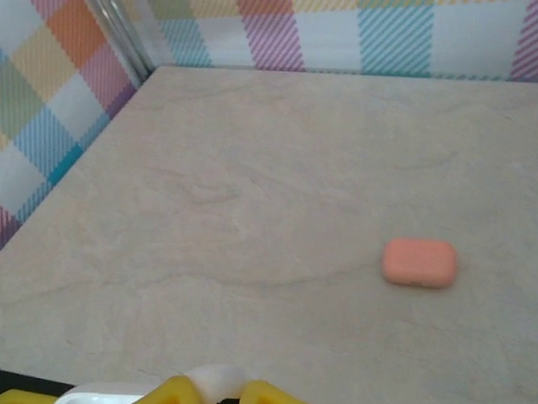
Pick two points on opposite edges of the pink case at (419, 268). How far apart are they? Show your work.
Actual span ~ 4.5 cm
Opposite edges: (418, 286), (421, 238)
Span in pixels = sqrt((421 - 418)**2 + (286 - 238)**2) = 48 px
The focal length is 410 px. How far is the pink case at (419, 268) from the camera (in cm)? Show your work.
Distance from the camera = focal length * actual span / span in pixels = 410 * 4.5 / 48 = 38.4 cm
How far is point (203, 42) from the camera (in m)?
0.68
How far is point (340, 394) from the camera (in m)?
0.34
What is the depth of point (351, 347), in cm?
36.1
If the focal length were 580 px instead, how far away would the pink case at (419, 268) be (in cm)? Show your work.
Distance from the camera = focal length * actual span / span in pixels = 580 * 4.5 / 48 = 54.4 cm
